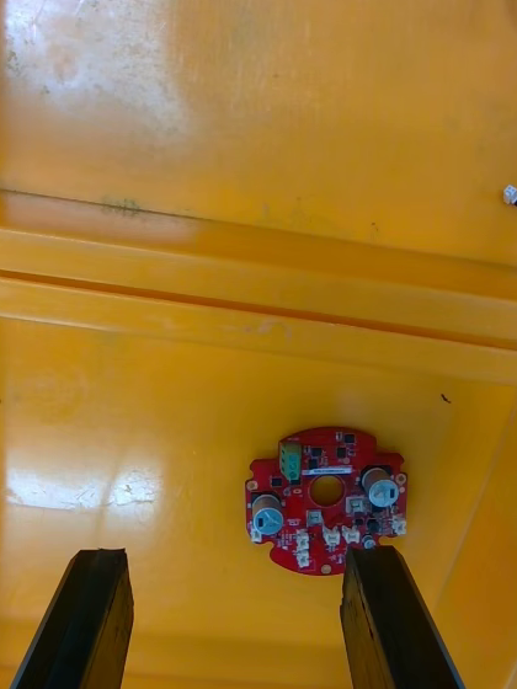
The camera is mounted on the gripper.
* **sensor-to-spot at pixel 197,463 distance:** 27.2 cm
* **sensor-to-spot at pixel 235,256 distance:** 17.8 cm
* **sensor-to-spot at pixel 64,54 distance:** 19.6 cm
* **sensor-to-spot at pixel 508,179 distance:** 22.6 cm
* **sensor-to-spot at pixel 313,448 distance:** 26.8 cm
